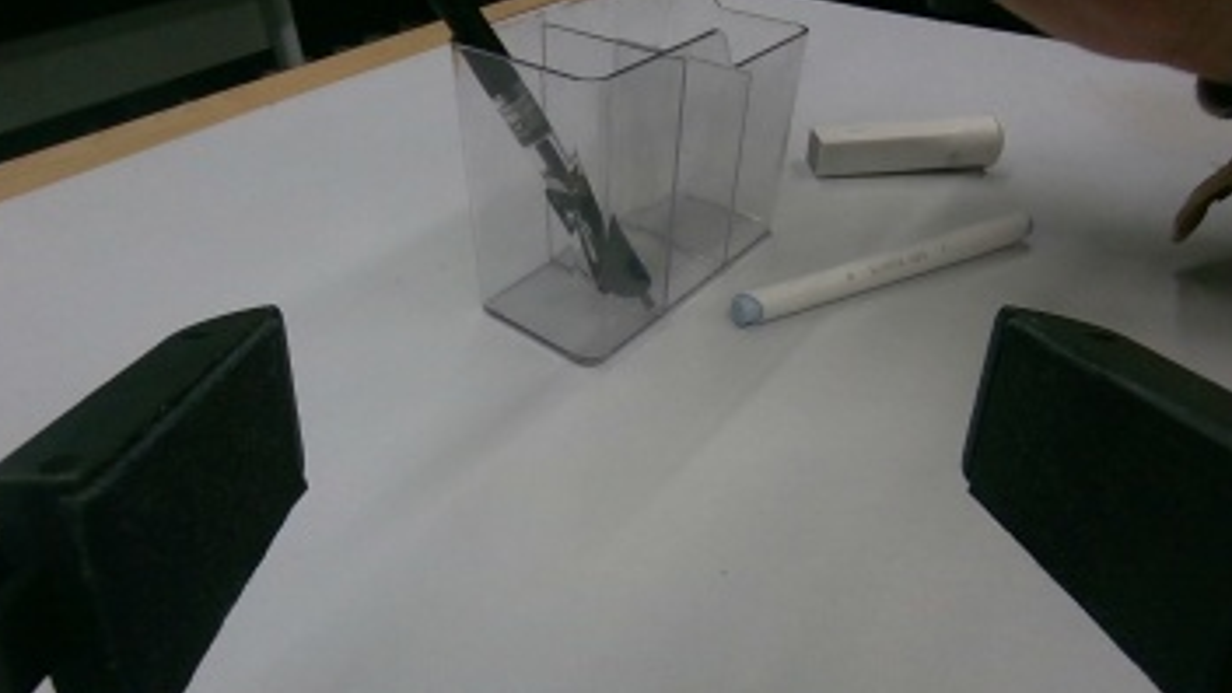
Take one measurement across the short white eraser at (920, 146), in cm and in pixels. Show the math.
Actual span: about 9.2 cm
Endpoints: (809, 153), (1002, 141)
Span in the image = sqrt((1002 - 809)^2 + (153 - 141)^2) = 193 px
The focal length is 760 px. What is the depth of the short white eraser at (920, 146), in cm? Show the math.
Depth = focal length * actual span / span in the image = 760 * 9.2 / 193 = 36.2 cm
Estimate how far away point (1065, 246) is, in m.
0.33
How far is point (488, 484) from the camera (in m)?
0.23
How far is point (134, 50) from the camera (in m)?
1.53
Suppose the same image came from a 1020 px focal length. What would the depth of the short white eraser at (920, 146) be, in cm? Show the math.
Depth = focal length * actual span / span in the image = 1020 * 9.2 / 193 = 48.6 cm
